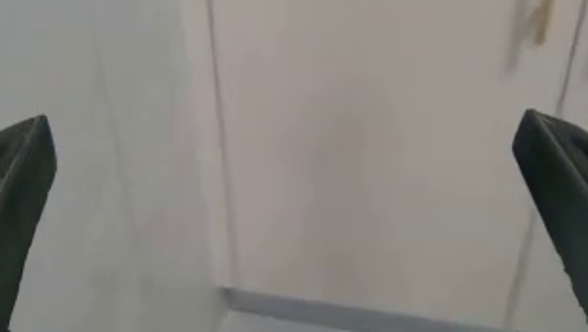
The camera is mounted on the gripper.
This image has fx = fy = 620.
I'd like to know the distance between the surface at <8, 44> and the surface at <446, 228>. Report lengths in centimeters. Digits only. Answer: 63.4
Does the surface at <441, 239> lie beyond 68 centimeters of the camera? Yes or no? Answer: yes
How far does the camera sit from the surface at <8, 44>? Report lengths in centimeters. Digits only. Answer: 41.7
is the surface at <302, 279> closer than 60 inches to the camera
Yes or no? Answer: yes
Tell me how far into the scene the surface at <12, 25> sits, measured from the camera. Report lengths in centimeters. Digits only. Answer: 42.0
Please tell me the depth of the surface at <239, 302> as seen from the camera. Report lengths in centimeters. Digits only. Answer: 110.4
